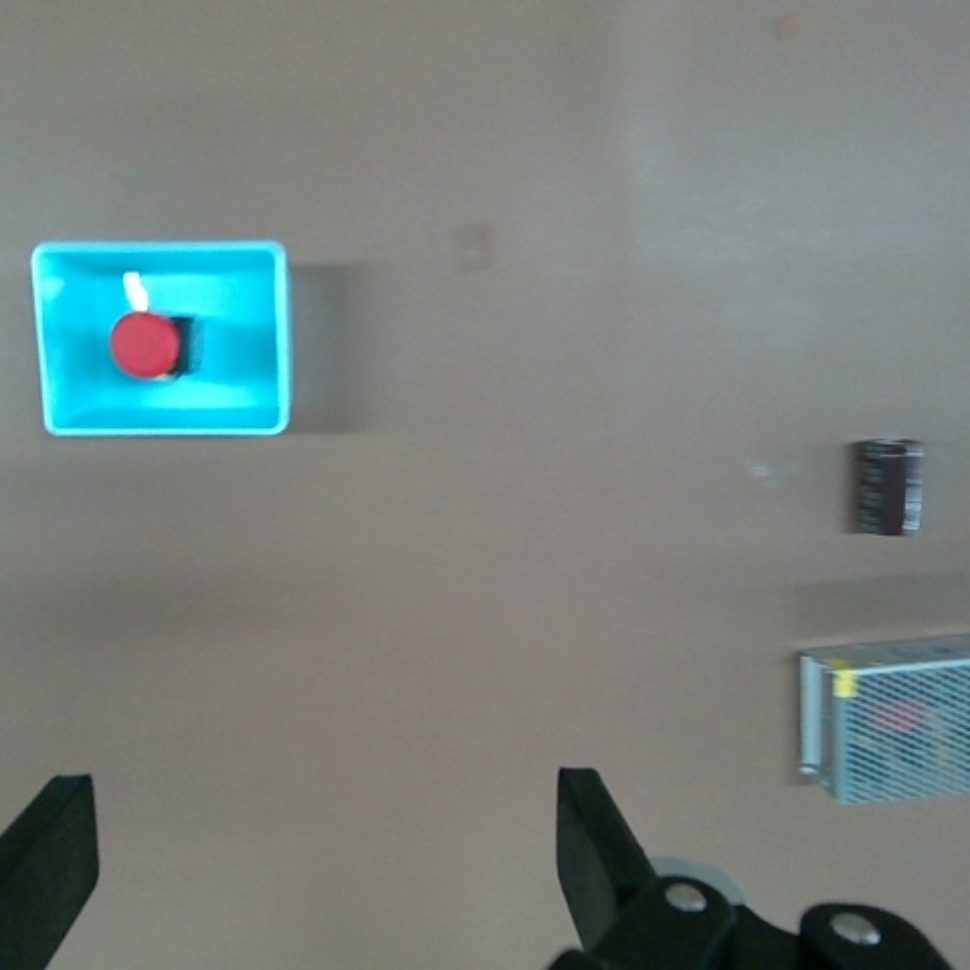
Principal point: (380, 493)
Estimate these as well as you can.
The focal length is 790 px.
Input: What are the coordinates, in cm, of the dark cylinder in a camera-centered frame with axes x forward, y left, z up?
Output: (51.1, -33.1, 0.4)
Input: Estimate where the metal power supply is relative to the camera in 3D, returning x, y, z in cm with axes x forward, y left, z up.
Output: (52.5, -35.5, -15.3)
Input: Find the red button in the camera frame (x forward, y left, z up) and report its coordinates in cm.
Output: (44.3, 13.2, 8.5)
